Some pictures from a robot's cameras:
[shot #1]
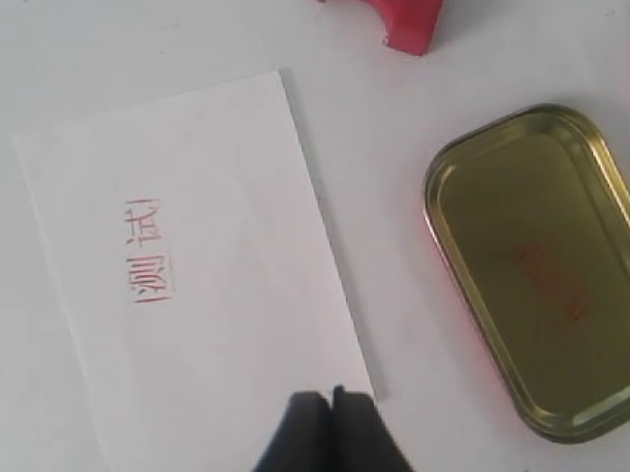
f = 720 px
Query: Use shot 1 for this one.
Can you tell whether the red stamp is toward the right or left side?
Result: Left.
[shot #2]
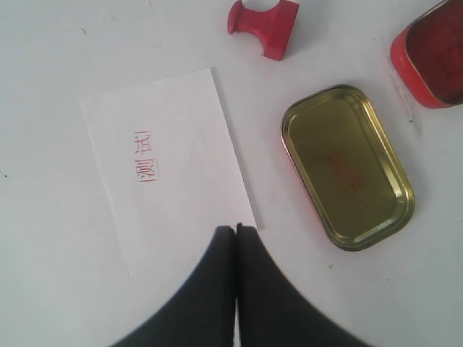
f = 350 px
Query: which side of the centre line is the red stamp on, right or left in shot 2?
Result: Left.
